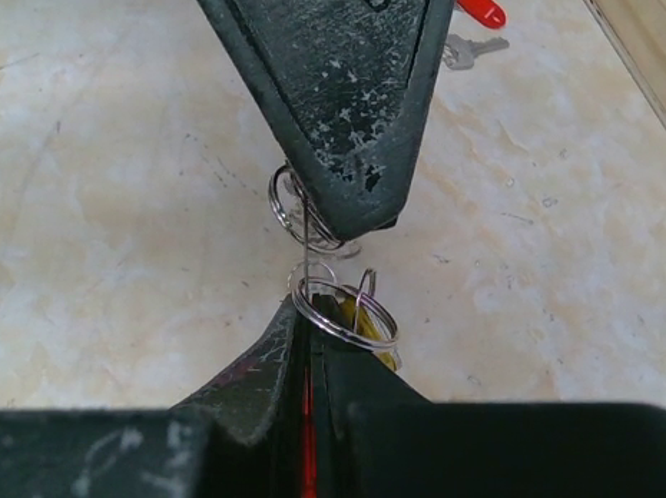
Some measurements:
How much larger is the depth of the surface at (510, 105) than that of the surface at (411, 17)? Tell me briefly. The surface at (510, 105) is farther by 254 mm.
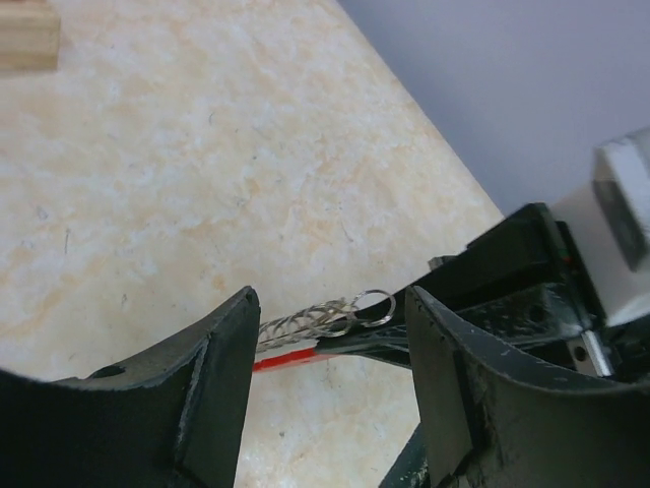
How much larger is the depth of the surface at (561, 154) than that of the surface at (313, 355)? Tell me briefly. The surface at (561, 154) is farther by 415 mm.
